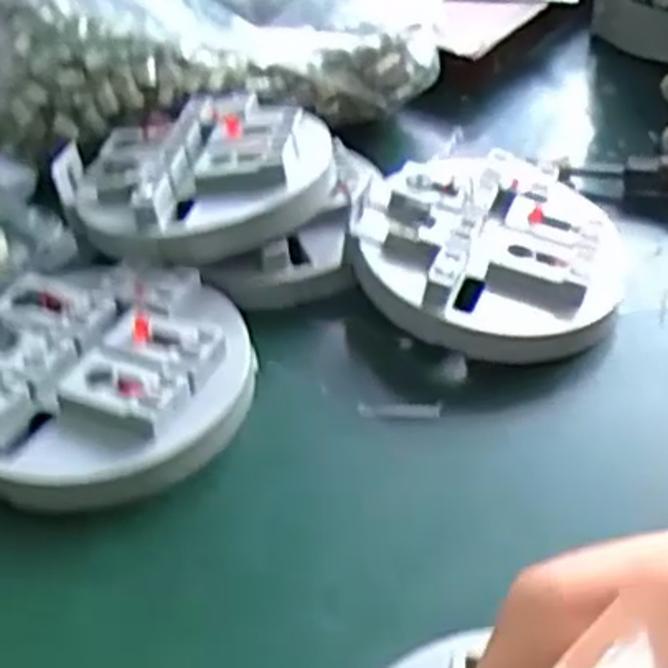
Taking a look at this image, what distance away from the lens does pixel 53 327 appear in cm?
34.9

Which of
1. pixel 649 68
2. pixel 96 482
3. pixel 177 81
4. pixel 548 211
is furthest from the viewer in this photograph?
pixel 649 68

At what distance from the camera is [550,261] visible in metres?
0.37

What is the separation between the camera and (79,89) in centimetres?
44.4

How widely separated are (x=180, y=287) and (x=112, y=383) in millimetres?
48

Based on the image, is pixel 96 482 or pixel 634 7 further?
pixel 634 7

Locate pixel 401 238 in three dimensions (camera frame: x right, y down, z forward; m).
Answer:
(0.025, -0.036, 0.374)

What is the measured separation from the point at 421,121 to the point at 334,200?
0.347 feet

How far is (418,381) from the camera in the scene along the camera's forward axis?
0.36 metres

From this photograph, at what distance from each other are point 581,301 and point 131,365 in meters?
0.16

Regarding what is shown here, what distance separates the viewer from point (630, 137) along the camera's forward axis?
475 mm

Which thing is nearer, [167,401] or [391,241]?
[167,401]

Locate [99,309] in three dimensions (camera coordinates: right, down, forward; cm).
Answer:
(-8.2, -0.9, 35.9)

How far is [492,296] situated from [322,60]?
0.16 metres

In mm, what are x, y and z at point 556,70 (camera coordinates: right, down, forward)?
(125, -148, 556)

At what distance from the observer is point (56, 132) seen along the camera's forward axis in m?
0.44

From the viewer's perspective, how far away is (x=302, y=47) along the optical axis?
0.45m

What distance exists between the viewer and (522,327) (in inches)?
13.85

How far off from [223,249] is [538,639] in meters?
0.23

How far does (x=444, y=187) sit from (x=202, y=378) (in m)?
0.12

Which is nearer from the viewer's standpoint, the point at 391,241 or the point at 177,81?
the point at 391,241

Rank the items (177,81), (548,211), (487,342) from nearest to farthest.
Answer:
(487,342), (548,211), (177,81)

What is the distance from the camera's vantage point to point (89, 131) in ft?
1.47
